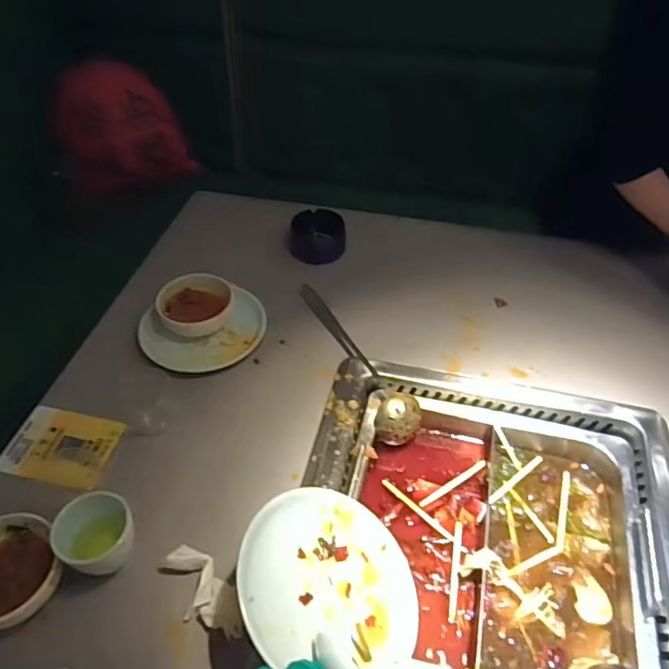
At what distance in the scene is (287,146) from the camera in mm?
1863

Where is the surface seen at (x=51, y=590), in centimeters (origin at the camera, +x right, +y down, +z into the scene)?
(-27.8, 25.1, 55.5)

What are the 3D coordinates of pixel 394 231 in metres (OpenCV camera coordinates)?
(0.113, -0.193, 1.061)

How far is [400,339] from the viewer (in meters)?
0.818

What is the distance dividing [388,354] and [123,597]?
0.431 meters

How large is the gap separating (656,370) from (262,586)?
25.15 inches

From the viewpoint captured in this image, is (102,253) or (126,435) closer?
(126,435)

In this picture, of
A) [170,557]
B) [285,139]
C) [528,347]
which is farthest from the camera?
[285,139]

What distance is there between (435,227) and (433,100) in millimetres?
936

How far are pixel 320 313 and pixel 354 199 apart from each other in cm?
118.3

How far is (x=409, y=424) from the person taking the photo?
2.392ft

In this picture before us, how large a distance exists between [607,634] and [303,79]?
5.534 ft

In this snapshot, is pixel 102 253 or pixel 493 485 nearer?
pixel 493 485

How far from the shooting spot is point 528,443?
77.6 centimetres

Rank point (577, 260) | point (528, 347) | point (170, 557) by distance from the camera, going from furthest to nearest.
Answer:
point (577, 260)
point (528, 347)
point (170, 557)

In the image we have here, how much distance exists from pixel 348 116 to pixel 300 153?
0.199m

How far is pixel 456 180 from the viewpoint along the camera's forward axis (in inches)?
74.09

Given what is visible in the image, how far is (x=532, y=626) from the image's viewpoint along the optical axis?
23.97 inches

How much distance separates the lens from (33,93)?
1.527 m

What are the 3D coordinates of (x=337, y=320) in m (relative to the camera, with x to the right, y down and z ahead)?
(0.005, -0.022, 0.852)

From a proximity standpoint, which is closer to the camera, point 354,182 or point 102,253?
point 102,253

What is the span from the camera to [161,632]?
559 mm

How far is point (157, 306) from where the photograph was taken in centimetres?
82.8
